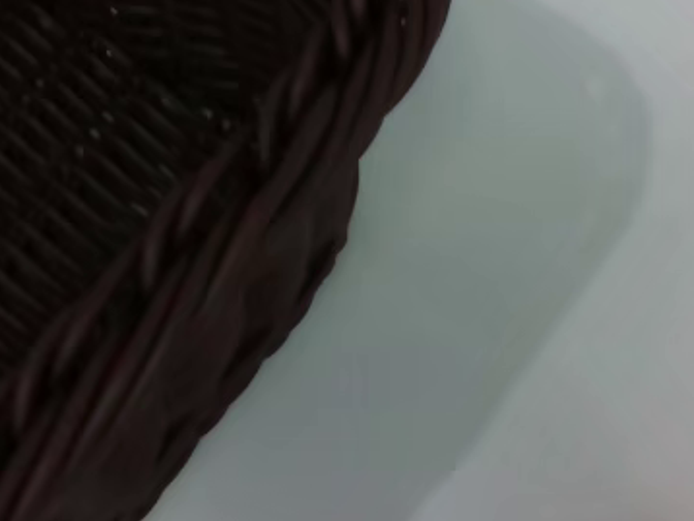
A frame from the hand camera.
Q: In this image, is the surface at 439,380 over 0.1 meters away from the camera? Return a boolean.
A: true
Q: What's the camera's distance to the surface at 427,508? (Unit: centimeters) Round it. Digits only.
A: 24
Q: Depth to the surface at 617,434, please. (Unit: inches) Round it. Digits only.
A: 9
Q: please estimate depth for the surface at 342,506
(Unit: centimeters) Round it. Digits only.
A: 24
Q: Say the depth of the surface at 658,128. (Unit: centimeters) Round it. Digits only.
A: 27
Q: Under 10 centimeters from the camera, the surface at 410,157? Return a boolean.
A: false
